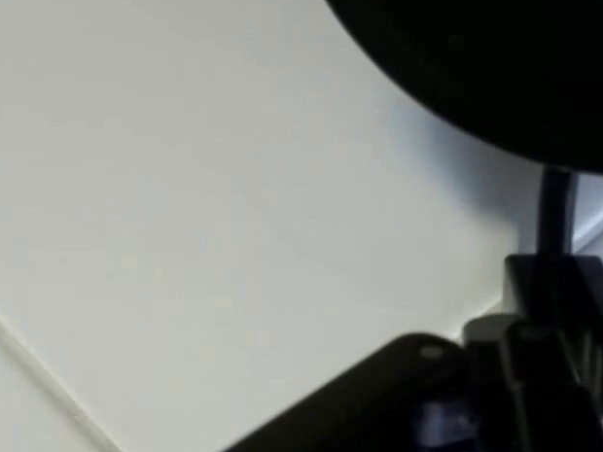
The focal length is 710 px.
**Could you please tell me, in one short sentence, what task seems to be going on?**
The task isn't clear, as only a pale surface and some dark equipment can be seen.

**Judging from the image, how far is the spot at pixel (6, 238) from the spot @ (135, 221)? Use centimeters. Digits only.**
3.6

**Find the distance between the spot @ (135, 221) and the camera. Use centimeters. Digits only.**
20.0

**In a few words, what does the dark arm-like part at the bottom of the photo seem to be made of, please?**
Possibly black plastic or metal

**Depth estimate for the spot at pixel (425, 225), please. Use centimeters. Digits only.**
18.3

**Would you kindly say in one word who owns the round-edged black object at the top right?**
Unknown

